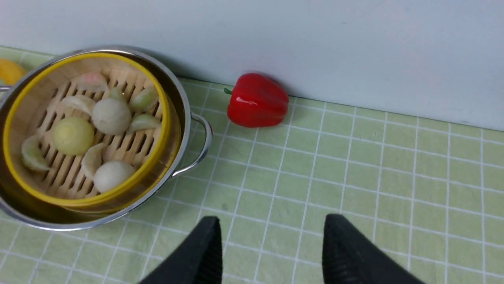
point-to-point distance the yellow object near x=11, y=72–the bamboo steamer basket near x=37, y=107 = 14.1 cm
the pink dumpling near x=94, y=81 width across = 2.7 cm
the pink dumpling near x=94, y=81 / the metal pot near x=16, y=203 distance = 18.7 cm
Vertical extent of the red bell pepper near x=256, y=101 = 7.1 cm
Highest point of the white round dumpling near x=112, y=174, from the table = 8.6 cm
